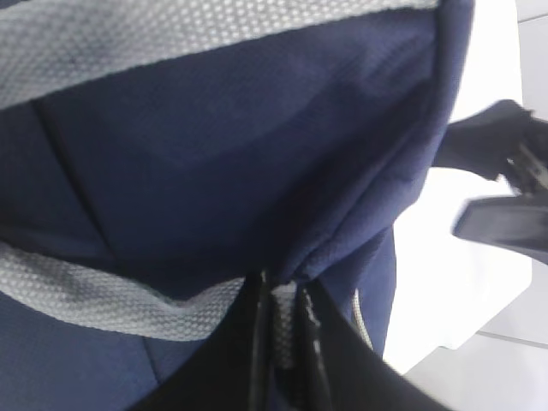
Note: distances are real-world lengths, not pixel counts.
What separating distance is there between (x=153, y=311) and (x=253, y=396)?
0.064 meters

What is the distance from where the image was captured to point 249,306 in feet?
0.310

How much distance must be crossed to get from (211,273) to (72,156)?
53mm

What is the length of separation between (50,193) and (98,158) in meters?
0.015

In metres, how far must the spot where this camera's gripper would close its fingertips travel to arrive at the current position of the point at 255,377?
0.051

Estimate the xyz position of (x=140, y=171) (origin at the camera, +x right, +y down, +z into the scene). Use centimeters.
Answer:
(-3.6, -0.5, 11.3)

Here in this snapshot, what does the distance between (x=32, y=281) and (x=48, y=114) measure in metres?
0.043

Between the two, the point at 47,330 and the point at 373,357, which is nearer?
the point at 373,357

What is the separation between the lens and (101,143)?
108mm

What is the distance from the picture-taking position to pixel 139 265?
12.4 centimetres

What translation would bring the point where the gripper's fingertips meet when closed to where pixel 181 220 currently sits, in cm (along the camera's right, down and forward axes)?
(-3.0, -2.7, 0.3)

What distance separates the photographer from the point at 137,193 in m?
0.115

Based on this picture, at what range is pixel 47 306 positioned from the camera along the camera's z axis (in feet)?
0.362

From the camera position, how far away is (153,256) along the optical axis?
0.409ft

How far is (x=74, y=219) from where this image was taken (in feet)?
0.372

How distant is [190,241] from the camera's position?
127mm

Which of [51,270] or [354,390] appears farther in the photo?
[51,270]

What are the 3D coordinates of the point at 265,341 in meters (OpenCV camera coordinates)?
(-0.002, 0.029, 0.081)

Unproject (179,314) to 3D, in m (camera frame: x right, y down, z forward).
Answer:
(-0.028, 0.036, 0.123)

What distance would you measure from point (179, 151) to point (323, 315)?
57mm

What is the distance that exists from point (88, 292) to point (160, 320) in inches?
0.83

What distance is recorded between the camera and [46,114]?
0.332ft

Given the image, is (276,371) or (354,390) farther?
(276,371)
